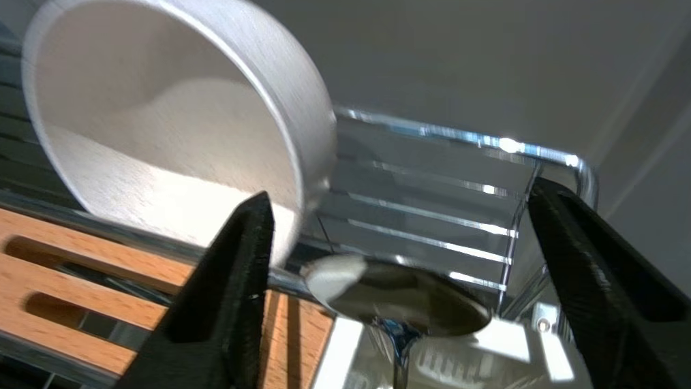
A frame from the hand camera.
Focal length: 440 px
* **the spot at pixel (x=123, y=329) distance to camera:** 18.5 centimetres
* **spatial distance the spot at pixel (x=28, y=349) to the spot at pixel (x=636, y=232):** 39.0 centimetres
* **the spot at pixel (x=28, y=258) camera distance:** 21.4 centimetres
* **distance from camera to the spot at pixel (x=26, y=223):** 21.7 centimetres
* **the spot at pixel (x=636, y=232)/the spot at pixel (x=672, y=84) closer to camera:** the spot at pixel (x=672, y=84)
